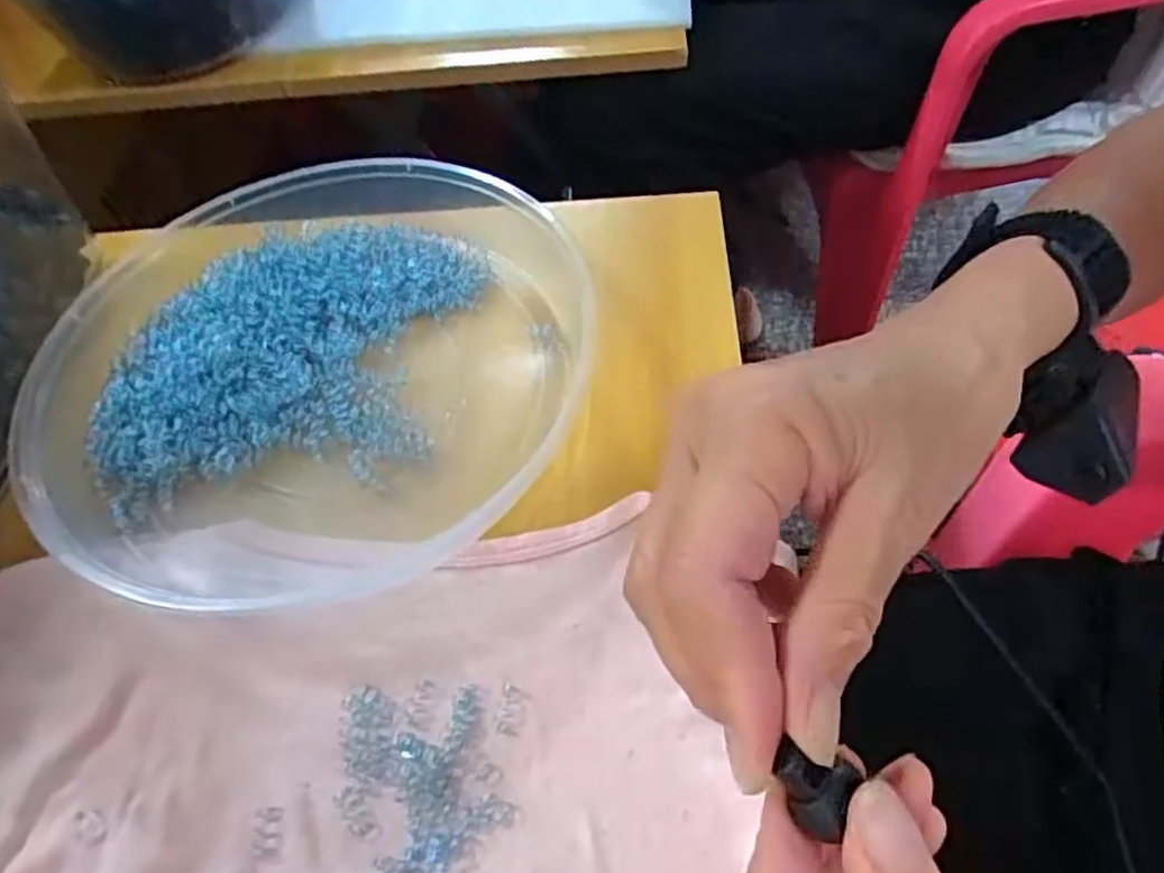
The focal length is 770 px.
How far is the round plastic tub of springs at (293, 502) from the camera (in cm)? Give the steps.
Edges: (20, 384), (587, 384)
Physical size ≈ 25.3 cm
Apparent size = 587 − 20 = 567 px
Depth = focal length × physical size ÷ apparent size = 770 × 25.3 ÷ 567 = 34.4 cm
